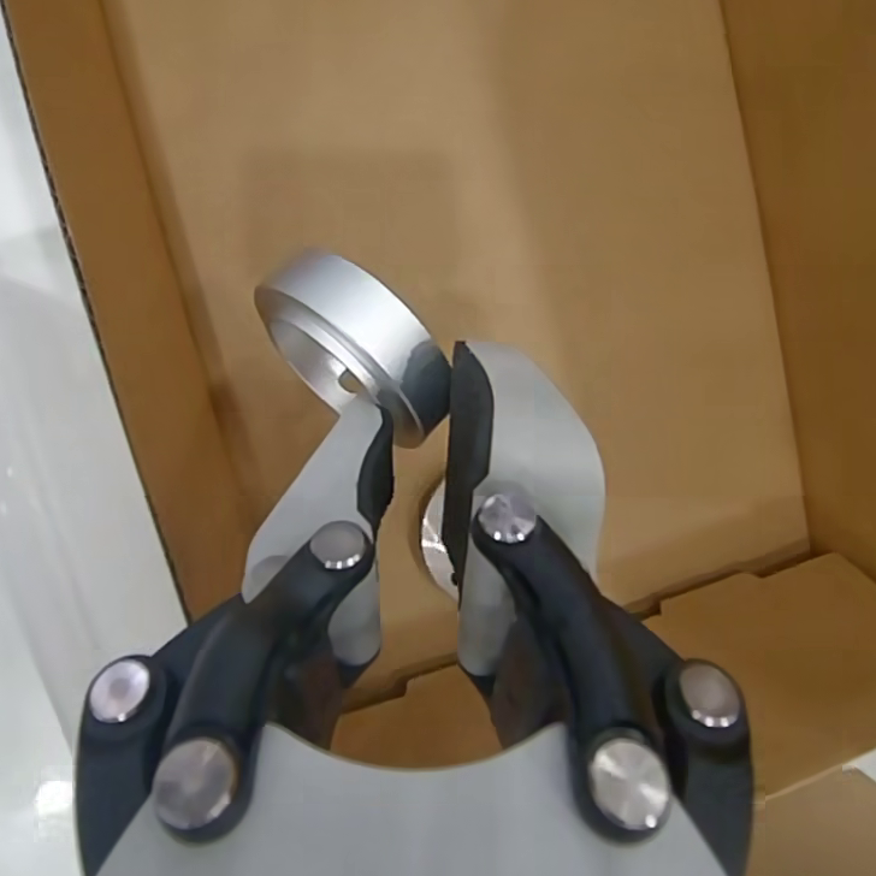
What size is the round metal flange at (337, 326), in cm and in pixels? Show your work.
Actual size ≈ 4.4 cm
Edge pixels: (281, 270), (437, 425)
Size in pixels = √((437 − 281)² + (425 − 270)²) = 220 px
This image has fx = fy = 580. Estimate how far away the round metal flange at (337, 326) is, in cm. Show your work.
Depth = focal length × actual size ÷ size in pixels = 580 × 4.4 ÷ 220 = 11.6 cm
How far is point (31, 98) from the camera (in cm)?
11.3
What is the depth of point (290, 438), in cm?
18.4
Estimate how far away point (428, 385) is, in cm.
11.7
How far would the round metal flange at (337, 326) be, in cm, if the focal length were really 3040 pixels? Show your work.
Depth = focal length × actual size ÷ size in pixels = 3040 × 4.4 ÷ 220 = 60.8 cm
